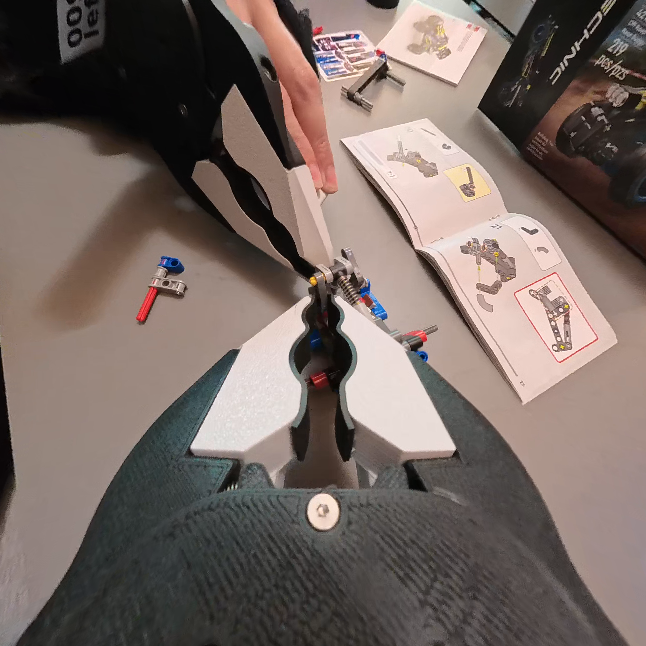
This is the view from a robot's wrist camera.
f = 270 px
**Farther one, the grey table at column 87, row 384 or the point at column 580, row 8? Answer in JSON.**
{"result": "point at column 580, row 8"}

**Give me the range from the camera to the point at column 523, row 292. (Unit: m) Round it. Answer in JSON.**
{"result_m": 0.21}

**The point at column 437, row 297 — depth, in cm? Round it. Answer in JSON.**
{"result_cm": 21}

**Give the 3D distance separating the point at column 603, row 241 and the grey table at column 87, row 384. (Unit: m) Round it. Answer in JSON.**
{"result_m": 0.42}

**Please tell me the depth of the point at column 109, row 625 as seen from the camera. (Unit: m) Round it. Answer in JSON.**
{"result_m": 0.04}

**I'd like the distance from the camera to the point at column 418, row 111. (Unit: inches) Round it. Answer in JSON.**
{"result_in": 11}

